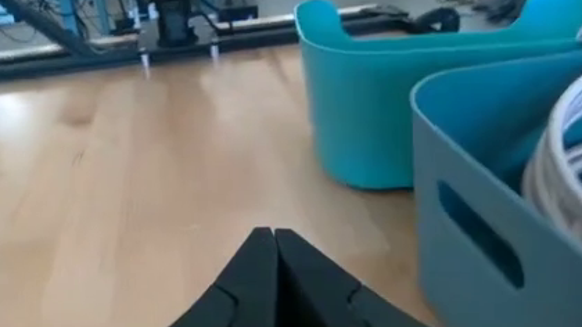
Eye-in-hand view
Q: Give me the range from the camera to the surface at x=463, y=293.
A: 22.0 cm
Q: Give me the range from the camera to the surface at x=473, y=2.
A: 420.6 cm
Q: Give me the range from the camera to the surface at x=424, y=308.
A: 27.0 cm
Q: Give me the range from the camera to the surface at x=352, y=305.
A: 6.9 cm
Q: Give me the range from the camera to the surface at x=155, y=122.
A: 49.3 cm
